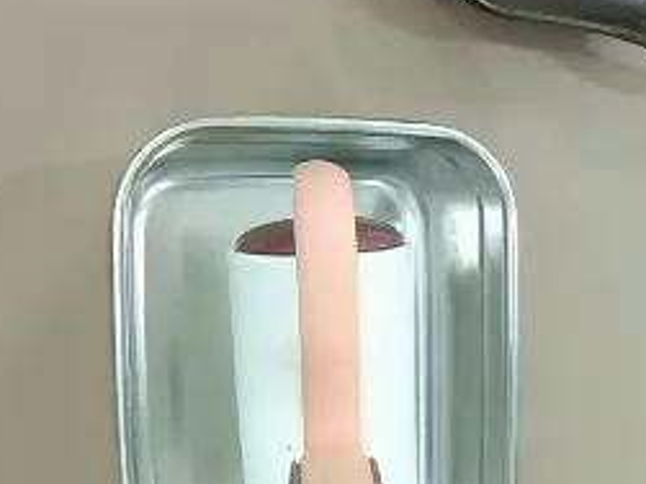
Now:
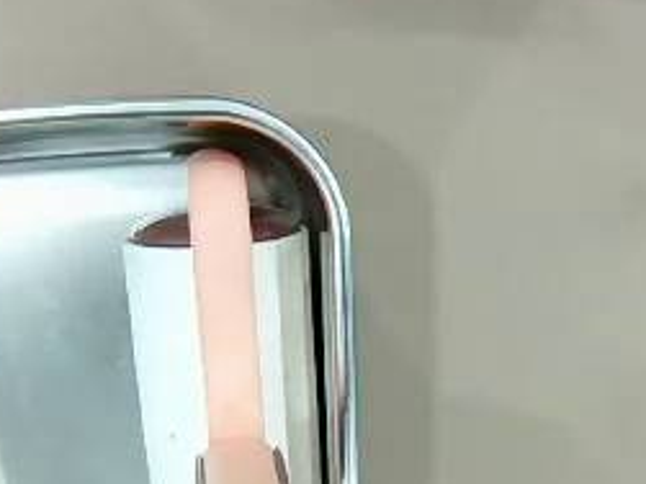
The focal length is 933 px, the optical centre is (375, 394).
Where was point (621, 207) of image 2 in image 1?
[614, 229]
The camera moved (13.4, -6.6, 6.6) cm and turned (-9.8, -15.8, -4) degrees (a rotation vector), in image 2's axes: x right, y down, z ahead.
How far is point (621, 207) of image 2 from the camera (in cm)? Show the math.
In image 1: (614, 229)
Lens distortion: too large to triangulate
Estimated depth ≈ 25.2 cm
